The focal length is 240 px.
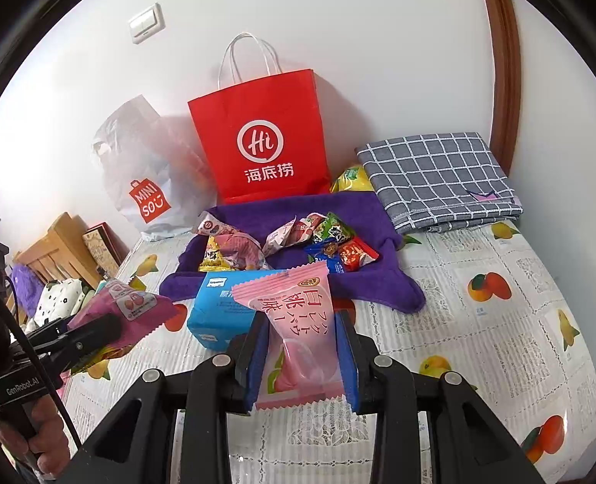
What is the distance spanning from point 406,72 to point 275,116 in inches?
12.08

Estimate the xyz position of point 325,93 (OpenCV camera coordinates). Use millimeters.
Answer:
(56, -312, 426)

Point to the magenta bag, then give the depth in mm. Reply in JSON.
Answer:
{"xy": [125, 309], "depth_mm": 128}

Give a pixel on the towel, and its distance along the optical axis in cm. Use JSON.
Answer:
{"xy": [374, 271], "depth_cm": 27.9}

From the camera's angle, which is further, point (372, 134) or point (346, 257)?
point (372, 134)

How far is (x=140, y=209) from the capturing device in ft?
1.487

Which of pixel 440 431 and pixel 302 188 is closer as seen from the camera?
pixel 440 431

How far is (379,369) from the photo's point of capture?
0.227ft

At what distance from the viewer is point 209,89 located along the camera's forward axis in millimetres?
412

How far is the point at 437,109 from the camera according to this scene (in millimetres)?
414

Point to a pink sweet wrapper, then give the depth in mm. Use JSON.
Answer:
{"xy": [302, 332], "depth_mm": 102}

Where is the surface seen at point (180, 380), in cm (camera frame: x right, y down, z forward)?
(-4.3, 4.9, 6.7)

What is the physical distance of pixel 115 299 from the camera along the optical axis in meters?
0.129

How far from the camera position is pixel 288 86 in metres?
0.333

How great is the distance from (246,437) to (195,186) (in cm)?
45.3

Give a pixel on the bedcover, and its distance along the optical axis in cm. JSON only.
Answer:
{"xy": [489, 359], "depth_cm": 18.1}

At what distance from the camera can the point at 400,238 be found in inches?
12.38

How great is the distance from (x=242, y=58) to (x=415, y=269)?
1.665ft

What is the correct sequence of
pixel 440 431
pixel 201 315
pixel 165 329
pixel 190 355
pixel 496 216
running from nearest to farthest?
pixel 440 431 < pixel 201 315 < pixel 190 355 < pixel 165 329 < pixel 496 216

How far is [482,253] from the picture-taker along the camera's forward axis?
0.303 m

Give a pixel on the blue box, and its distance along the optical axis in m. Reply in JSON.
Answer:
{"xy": [220, 301], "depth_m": 0.253}

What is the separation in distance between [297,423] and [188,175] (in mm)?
466
